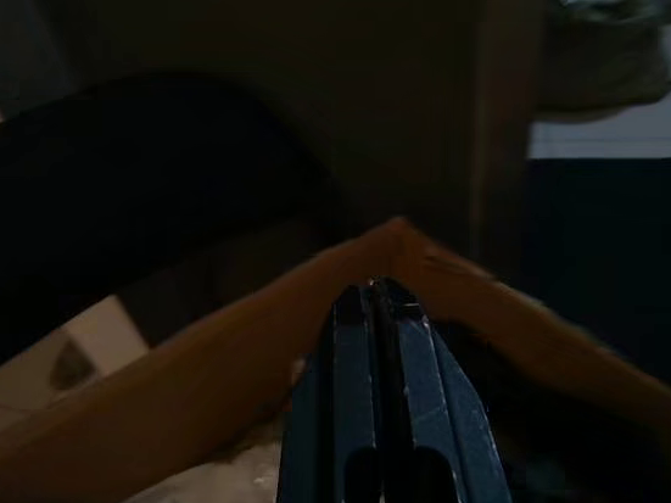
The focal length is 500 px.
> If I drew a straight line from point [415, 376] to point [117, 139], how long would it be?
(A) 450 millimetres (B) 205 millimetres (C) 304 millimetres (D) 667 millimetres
(A) 450 millimetres
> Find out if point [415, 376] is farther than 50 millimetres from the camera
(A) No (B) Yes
(B) Yes
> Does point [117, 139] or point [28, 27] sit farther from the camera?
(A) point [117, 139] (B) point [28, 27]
(B) point [28, 27]
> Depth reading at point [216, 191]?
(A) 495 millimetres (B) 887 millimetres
(A) 495 millimetres
